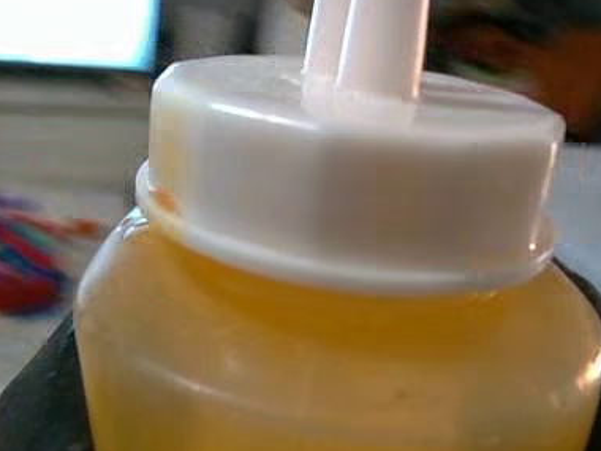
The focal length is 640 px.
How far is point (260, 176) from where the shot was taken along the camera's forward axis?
5.6cm

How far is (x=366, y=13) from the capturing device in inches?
2.36

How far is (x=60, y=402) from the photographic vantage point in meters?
0.059

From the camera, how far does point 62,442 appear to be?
57 millimetres

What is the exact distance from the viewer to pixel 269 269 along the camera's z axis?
0.185ft

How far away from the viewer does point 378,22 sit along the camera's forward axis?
0.197ft

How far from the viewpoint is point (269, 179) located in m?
0.055

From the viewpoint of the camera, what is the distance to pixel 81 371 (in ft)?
0.199

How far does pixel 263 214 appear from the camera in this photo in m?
0.056
